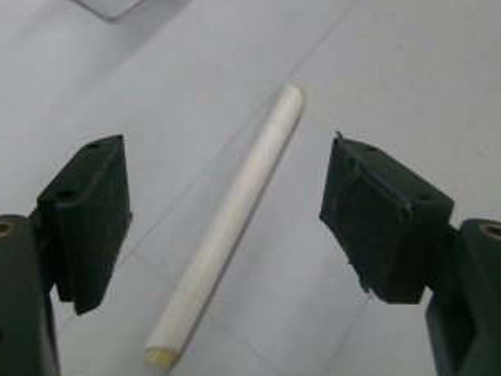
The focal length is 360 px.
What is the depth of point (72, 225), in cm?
7.6
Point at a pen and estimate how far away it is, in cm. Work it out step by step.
Position in the image: (233, 217)
Endpoints: (155, 366), (303, 88)
Apparent size = √((303 − 155)² + (366 − 88)²) = 315 px
Real size ≈ 14.5 cm
Distance from the camera = focal length × real size ÷ apparent size = 360 × 14.5 ÷ 315 = 16.6 cm
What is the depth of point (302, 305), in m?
0.151
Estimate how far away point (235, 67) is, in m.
0.204
